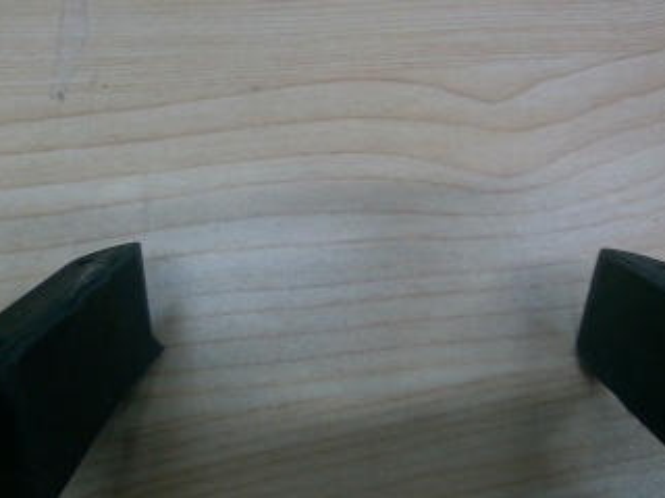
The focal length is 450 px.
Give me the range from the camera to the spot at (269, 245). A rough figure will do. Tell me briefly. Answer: Somewhere near 104 millimetres.
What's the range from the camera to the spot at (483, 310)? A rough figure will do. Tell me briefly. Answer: It's 100 millimetres away.
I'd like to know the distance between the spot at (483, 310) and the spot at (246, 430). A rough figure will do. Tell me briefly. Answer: Close to 56 millimetres.
